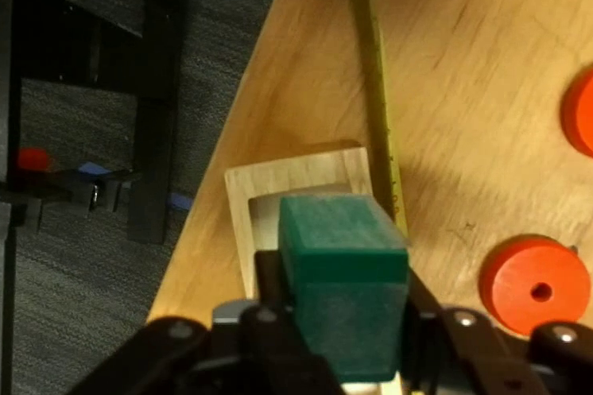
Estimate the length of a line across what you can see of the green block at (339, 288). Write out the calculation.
Real size ≈ 2.8 cm
Edges: (290, 288), (407, 288)
Size in pixels = 407 − 290 = 117 px
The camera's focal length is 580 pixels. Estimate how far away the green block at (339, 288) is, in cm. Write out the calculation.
Depth = focal length × real size / size in pixels = 580 × 2.8 / 117 = 13.9 cm
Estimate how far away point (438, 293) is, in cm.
23.5
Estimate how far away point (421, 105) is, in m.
0.22
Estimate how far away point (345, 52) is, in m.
0.22
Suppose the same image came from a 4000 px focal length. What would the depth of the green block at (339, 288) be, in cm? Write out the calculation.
Depth = focal length × real size / size in pixels = 4000 × 2.8 / 117 = 95.7 cm
